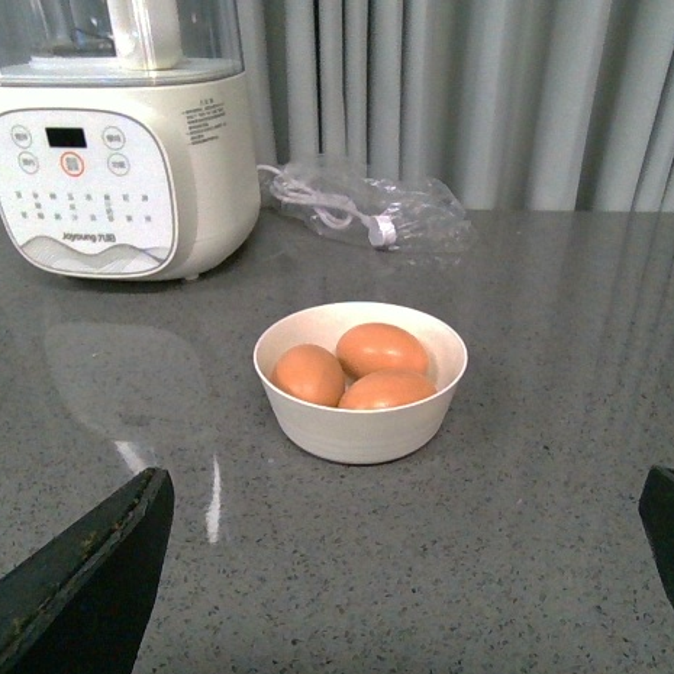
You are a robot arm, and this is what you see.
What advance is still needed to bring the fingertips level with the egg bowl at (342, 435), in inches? Approx. 5.9 inches.
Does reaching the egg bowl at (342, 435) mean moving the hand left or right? Left.
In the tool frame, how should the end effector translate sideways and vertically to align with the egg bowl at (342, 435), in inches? Left: 0.5 inches; down: 4.2 inches.
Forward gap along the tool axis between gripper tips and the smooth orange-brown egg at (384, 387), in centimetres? Approx. 16.9 centimetres.
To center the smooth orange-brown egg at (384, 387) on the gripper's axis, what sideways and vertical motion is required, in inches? Right: 0.4 inches; down: 3.6 inches.
